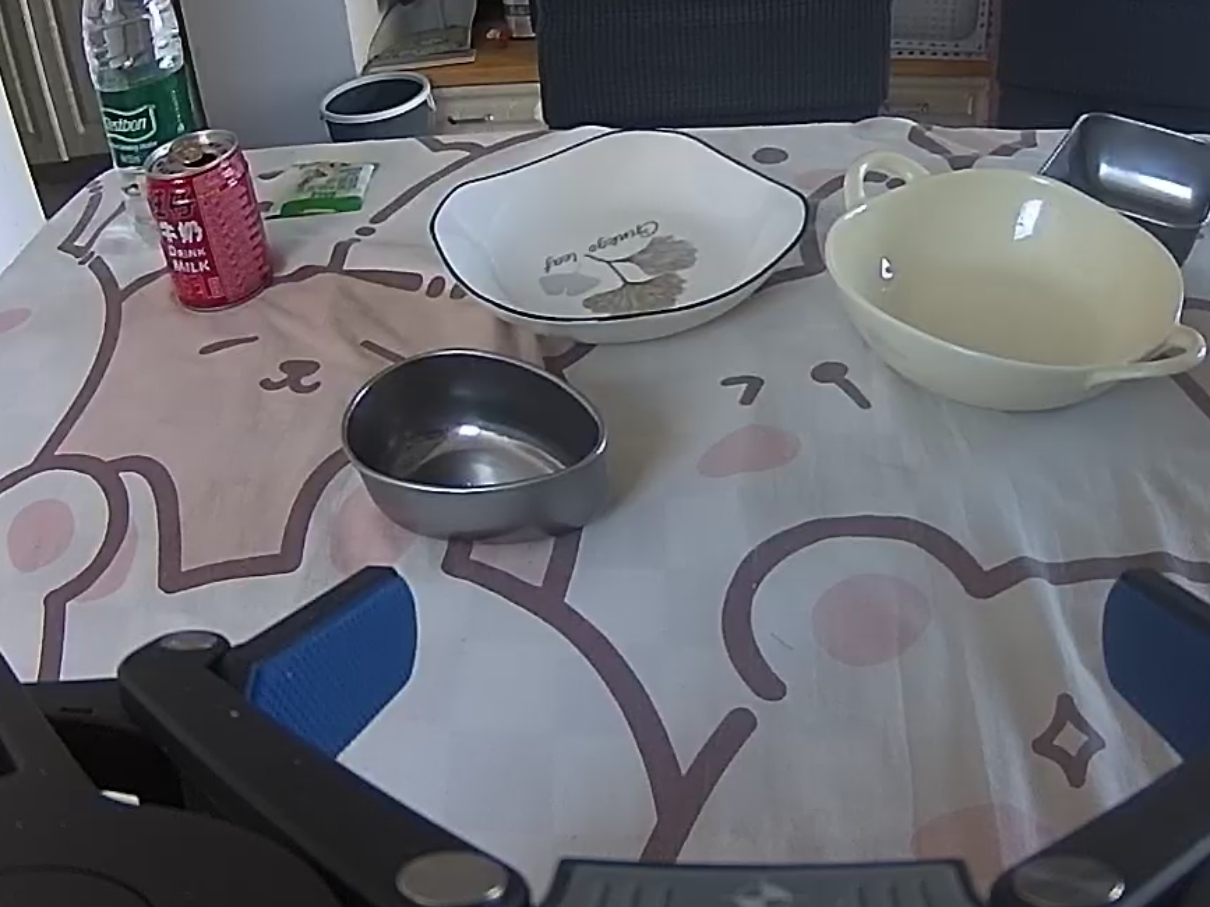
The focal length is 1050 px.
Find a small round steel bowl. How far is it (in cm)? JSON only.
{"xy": [473, 444], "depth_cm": 44.2}
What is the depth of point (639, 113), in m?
1.098
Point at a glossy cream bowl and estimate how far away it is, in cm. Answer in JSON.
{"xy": [1008, 288], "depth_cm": 53.8}
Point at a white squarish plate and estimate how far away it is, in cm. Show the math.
Pixel: (620, 235)
Edge pixels: (428, 234), (797, 242)
Size in the image = √((797 - 428)² + (242 - 234)²) = 369 px
True size ≈ 20.1 cm
Distance from the camera = focal length · true size / size in the image = 1050 · 20.1 / 369 = 57.2 cm
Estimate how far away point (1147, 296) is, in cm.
48.4
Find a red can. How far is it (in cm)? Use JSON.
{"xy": [208, 239], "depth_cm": 52.3}
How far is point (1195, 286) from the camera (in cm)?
57.6
